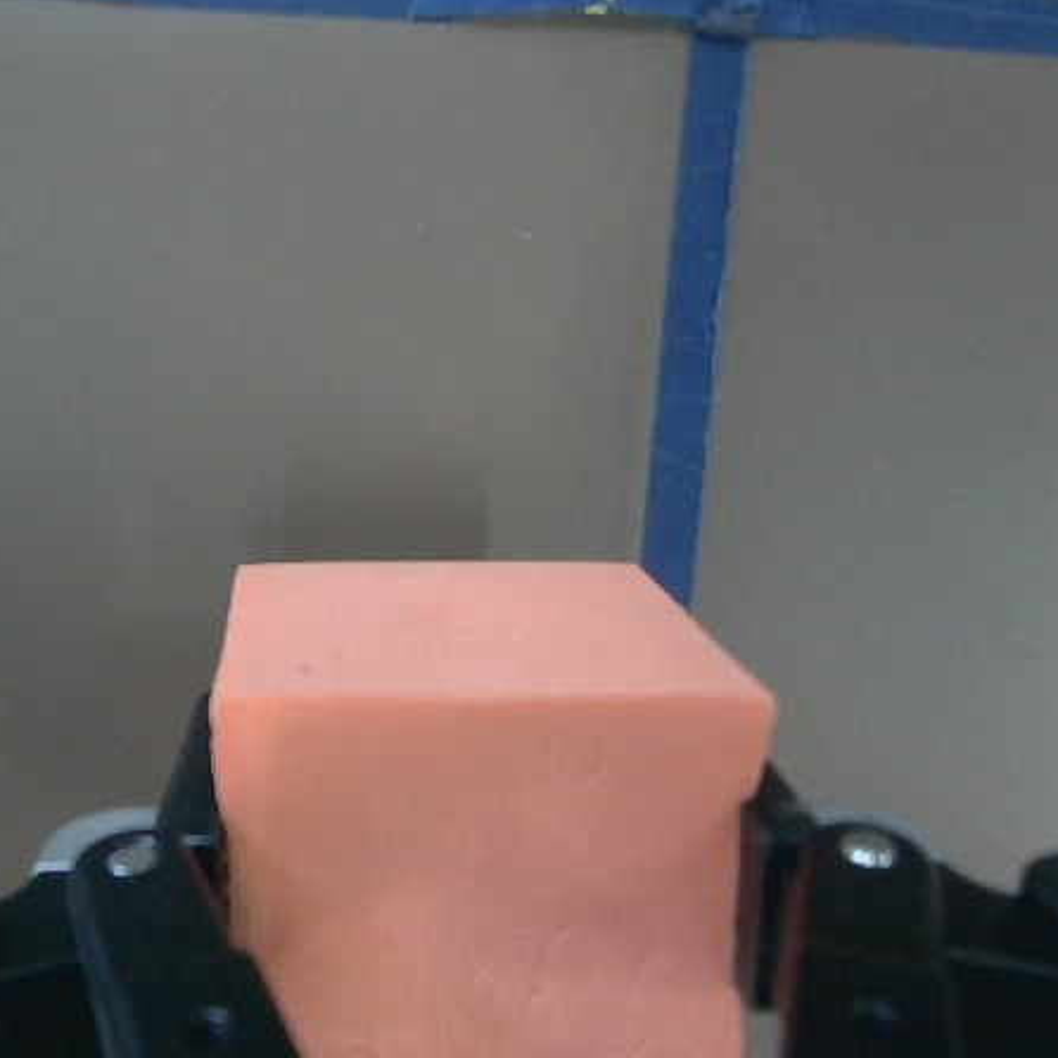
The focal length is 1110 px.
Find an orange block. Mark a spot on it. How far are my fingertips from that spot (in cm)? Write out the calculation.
Where the fingertips would meet: pixel (460, 754), depth: about 15.9 cm
Orange block: pixel (485, 767), depth: about 12.0 cm
Forward = object depth - fingertip depth = 12.0 - 15.9 = -3.9 cm
Right of the fingertips: about 0.0 cm
Down from the fingertips: about -0.8 cm
Total distance = sqrt(forward^2 + right^2 + down^2) = sqrt((-3.9)^2 + 0.0^2 + (-0.8)^2) = 4.0 cm
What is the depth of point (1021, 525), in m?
0.199
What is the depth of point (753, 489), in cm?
19.4
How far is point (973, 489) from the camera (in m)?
0.197
